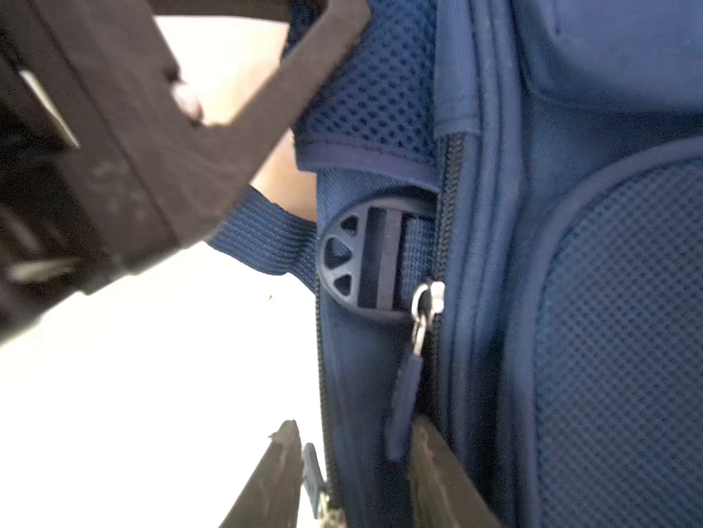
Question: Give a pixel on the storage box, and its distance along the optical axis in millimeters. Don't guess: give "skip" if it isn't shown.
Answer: skip

